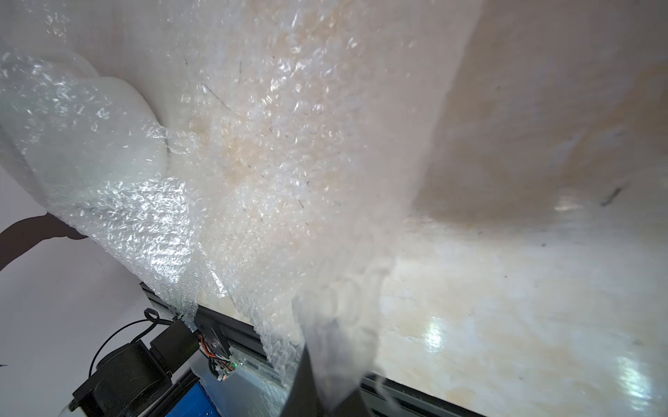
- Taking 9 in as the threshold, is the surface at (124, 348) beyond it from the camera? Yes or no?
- Yes.
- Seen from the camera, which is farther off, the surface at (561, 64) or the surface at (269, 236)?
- The surface at (269, 236).
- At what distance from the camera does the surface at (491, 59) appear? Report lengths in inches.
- 3.1 in.
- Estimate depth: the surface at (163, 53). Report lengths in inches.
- 6.9 in.
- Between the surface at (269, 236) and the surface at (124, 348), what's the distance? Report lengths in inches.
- 14.0 in.
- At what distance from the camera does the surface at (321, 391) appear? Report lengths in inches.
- 2.5 in.
